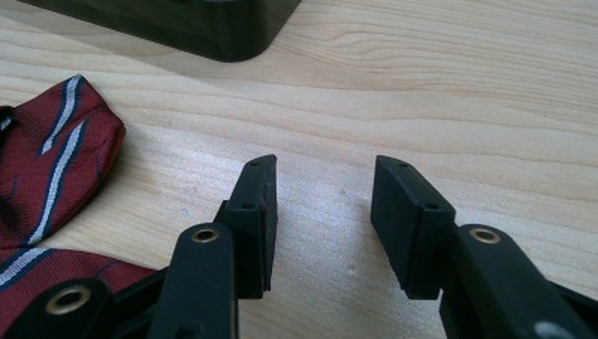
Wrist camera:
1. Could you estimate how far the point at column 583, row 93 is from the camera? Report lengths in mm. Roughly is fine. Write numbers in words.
One hundred forty-two millimetres
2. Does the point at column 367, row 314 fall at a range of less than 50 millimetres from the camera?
No
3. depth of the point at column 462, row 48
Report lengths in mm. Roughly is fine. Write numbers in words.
One hundred fifty-five millimetres
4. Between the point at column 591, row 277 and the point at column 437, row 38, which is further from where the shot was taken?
The point at column 437, row 38
